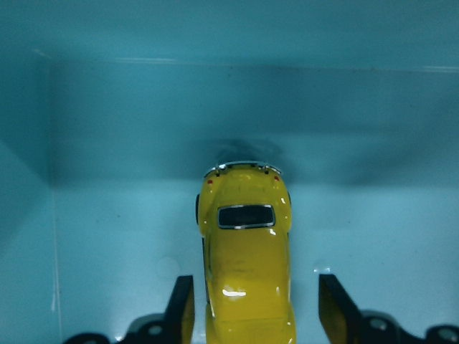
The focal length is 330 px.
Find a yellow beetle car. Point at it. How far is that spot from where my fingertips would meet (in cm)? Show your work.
Where the fingertips would meet: pixel (255, 292), depth ≈ 16.0 cm
Yellow beetle car: pixel (242, 201), depth ≈ 15.5 cm
Ahead = object depth - fingertip depth = 15.5 - 16.0 = -0.5 cm
Right of the fingertips ≈ -0.6 cm
Down from the fingertips ≈ -4.4 cm
Total distance = sqrt(ahead^2 + right^2 + down^2) = sqrt((-0.5)^2 + (-0.6)^2 + (-4.4)^2) = 4.5 cm
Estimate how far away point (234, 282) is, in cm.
15.0
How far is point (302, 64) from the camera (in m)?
0.176
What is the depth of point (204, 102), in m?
0.178
